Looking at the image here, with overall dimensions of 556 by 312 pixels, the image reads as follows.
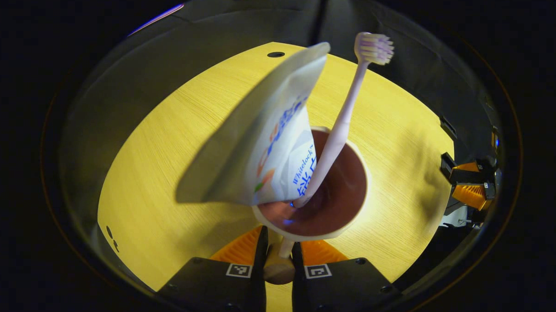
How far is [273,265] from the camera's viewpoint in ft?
0.24

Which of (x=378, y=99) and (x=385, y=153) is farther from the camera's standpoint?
(x=378, y=99)

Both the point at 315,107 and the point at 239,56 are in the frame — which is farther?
the point at 239,56

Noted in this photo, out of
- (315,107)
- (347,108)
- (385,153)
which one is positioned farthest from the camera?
(315,107)

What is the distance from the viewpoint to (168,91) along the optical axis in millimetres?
277

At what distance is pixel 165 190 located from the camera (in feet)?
0.64

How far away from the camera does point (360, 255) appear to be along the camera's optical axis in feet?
0.45

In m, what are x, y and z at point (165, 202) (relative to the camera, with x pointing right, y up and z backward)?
(-0.195, -0.087, -0.186)

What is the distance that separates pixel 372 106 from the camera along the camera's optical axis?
240 mm

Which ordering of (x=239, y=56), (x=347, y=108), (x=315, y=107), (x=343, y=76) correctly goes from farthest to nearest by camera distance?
(x=239, y=56)
(x=343, y=76)
(x=315, y=107)
(x=347, y=108)

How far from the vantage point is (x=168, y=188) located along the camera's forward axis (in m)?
0.20

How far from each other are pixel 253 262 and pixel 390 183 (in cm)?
22.1

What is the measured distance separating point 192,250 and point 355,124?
35.6 cm

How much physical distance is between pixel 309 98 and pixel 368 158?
16.1 cm

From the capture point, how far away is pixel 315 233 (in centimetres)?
7.2

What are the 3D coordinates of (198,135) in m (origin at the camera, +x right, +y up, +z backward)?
(-0.141, 0.042, -0.233)

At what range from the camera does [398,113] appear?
9.19 inches

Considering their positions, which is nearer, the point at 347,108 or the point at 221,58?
the point at 347,108

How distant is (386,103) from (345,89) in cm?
10.4

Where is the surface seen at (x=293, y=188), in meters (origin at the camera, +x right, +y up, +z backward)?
(0.008, -0.019, -0.074)

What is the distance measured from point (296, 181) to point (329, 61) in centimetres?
42.4

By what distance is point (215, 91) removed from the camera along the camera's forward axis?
277 millimetres

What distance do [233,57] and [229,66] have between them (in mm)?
79
